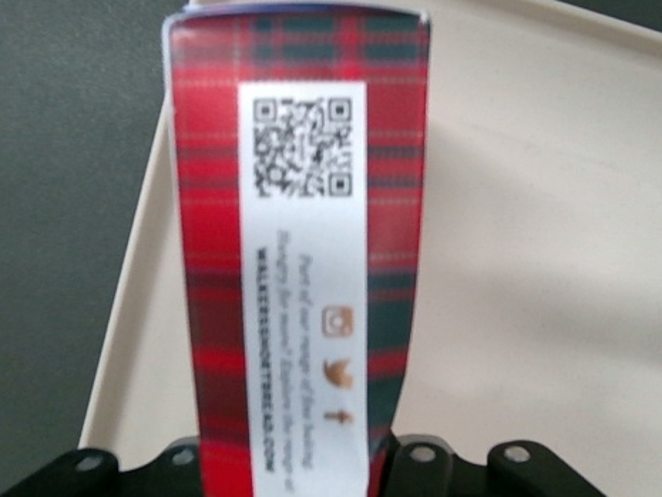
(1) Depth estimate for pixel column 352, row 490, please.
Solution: 9.8 centimetres
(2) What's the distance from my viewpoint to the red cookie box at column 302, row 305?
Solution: 9.4 centimetres
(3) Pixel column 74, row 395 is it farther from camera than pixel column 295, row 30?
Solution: Yes
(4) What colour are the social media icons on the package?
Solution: The social media icons are an orange-brown colour.
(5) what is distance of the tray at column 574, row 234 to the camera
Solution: 20.9 centimetres
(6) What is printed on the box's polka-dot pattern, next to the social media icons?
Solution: It's tartan, not polka-dot; a web address and other text.
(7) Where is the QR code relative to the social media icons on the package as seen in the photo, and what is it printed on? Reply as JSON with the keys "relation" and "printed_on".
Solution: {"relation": "above the icons", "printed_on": "white panel"}
